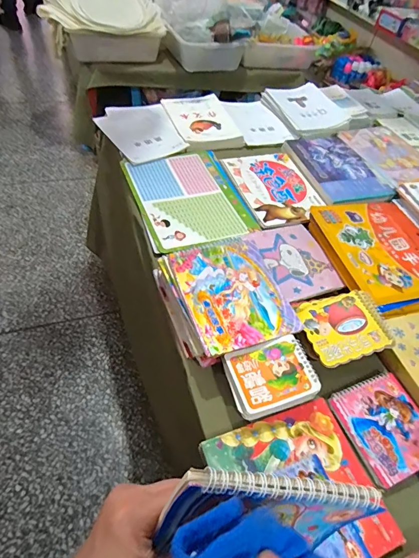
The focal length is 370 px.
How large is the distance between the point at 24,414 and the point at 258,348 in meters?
0.806

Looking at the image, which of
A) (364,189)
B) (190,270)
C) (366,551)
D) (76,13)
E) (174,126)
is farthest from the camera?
(76,13)

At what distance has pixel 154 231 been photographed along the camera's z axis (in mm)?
836

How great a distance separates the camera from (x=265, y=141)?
1.146m

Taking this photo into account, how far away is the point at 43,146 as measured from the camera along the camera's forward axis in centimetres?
193.2

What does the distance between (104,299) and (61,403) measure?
0.389 m

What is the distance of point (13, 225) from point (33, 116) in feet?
2.943

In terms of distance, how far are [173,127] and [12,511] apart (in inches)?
43.63

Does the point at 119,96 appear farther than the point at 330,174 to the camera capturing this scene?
Yes

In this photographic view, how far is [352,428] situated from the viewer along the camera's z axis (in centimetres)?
59.8

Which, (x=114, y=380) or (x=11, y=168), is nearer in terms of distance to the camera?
(x=114, y=380)

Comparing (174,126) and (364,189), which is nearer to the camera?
(364,189)

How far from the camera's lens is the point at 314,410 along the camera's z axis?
1.994 feet

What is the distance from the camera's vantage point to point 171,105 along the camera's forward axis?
1.193 m

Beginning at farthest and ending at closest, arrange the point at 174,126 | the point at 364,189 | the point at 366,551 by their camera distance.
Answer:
the point at 174,126, the point at 364,189, the point at 366,551

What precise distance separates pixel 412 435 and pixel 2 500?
951 millimetres

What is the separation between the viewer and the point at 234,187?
0.978 meters

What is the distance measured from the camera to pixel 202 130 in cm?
111.1

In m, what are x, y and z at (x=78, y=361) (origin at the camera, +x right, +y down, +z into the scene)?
(-0.420, 0.266, 1.187)

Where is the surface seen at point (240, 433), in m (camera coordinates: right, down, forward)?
(0.048, 0.237, 0.569)

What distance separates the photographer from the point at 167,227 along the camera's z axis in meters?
0.852

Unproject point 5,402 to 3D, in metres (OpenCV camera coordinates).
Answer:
(-0.594, 0.359, 1.078)

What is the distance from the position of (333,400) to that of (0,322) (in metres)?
1.092
